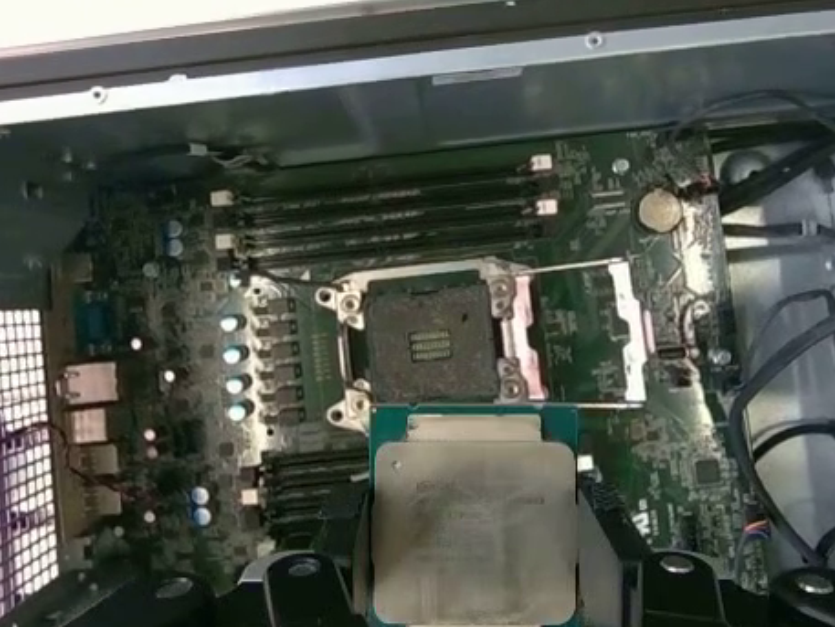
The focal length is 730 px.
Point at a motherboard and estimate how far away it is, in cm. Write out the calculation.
Pixel: (254, 304)
Edge pixels: (65, 391), (735, 348)
Span in pixels = √((735 - 65)² + (391 - 348)²) = 671 px
True span ≈ 30.2 cm
Distance from the camera = focal length · true span / span in pixels = 730 · 30.2 / 671 = 32.9 cm
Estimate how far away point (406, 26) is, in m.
0.198
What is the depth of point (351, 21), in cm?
19.9
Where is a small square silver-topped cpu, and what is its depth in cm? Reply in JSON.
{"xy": [474, 520], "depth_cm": 15.3}
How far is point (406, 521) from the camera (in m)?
0.154
